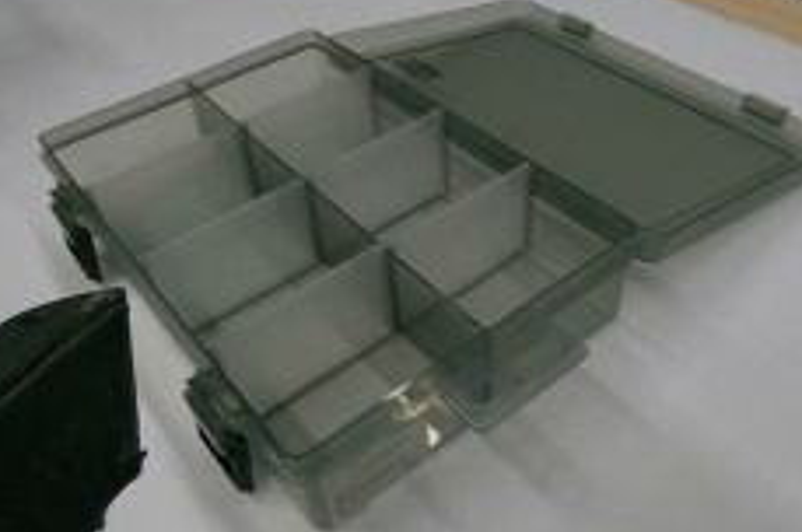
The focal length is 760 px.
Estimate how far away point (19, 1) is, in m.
0.501
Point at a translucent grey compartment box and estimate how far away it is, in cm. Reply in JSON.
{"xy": [376, 201], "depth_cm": 29.8}
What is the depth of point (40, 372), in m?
0.070
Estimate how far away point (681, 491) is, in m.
0.217
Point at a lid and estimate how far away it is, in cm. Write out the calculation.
Position in the image: (681, 148)
Edge pixels: (362, 31), (762, 202)
Apparent span = √((762 - 362)² + (202 - 31)²) = 435 px
True span ≈ 20.2 cm
Depth = focal length × true span / apparent span = 760 × 20.2 / 435 = 35.3 cm
